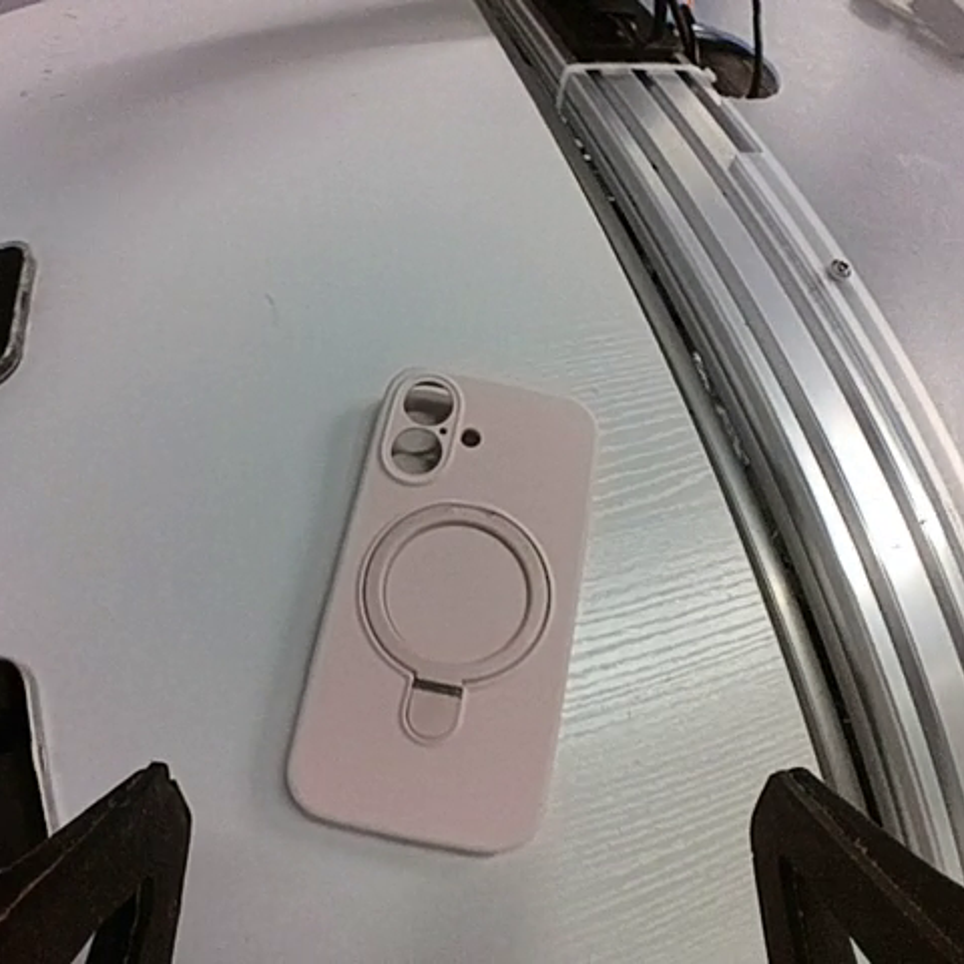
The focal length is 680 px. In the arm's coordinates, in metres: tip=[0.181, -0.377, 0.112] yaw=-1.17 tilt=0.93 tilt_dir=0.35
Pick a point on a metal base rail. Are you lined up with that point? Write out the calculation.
Metal base rail: pixel (816, 464)
Spot straight below the gripper: (450, 815)
Offset right in the image ≈ 0.136 m
Offset up in the image ≈ 0.117 m
Image right, in the arm's axes = (cos(yaw), sin(yaw)) = (cos(-1.17), sin(-1.17)) = (0.390, -0.921)
Image up, in the arm's axes = (-sin(yaw), cos(yaw)) = (0.921, 0.390)
Move = offset right × image right + offset up × image up = 0.136 × (0.390, -0.921) + 0.117 × (0.921, 0.390) = (0.161, -0.080) m
New position = tip + move = (0.181, -0.377) + (0.161, -0.080) = (0.342, -0.457) m
Length of the move = √(0.161² + (-0.080)²) = 0.180 m
Lined up (within 0.02 m)? 0.180 ≥ 0.02, so no
